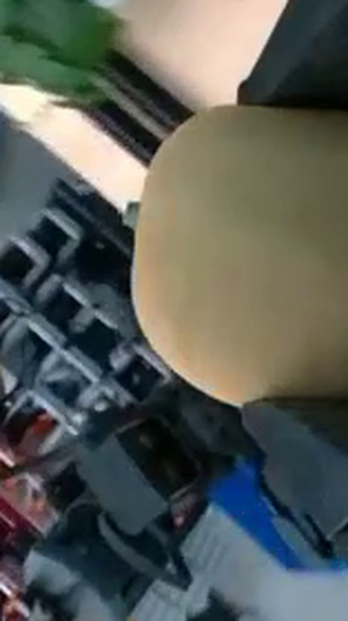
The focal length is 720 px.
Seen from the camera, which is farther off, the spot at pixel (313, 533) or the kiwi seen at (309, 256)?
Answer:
the spot at pixel (313, 533)
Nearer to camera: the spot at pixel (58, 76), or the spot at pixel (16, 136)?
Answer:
the spot at pixel (58, 76)
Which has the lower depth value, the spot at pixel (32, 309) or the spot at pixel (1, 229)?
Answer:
the spot at pixel (32, 309)
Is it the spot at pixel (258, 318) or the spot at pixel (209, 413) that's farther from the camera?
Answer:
the spot at pixel (209, 413)
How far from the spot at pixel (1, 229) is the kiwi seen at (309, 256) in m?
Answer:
2.927 m
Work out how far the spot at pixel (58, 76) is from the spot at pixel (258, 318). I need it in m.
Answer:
0.414 m
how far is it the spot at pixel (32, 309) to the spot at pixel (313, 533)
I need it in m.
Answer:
1.914 m
